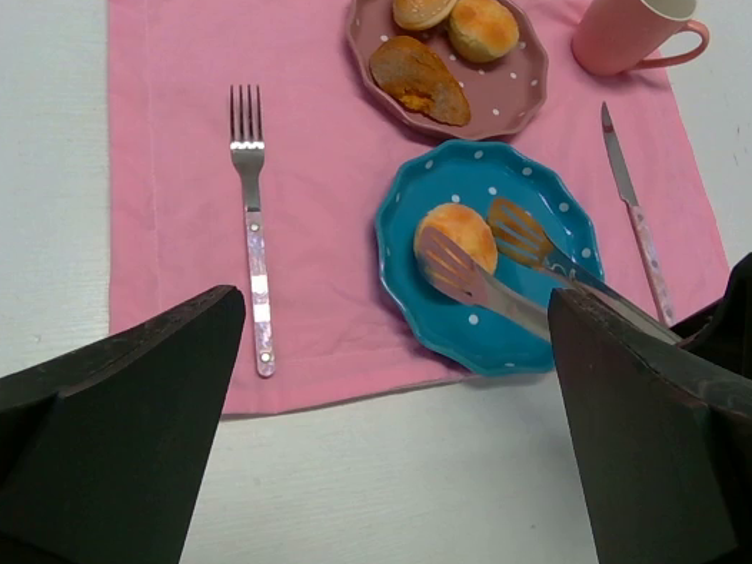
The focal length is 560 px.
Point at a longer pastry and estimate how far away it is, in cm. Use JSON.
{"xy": [421, 80], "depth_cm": 47.2}
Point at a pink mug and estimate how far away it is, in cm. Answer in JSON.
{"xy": [638, 15], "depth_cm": 50.3}
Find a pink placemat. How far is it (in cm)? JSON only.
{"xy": [183, 59], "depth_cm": 43.4}
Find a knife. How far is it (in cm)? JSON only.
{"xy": [636, 222], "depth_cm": 52.4}
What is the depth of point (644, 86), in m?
0.60
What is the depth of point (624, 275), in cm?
49.8
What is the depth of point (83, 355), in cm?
9.4
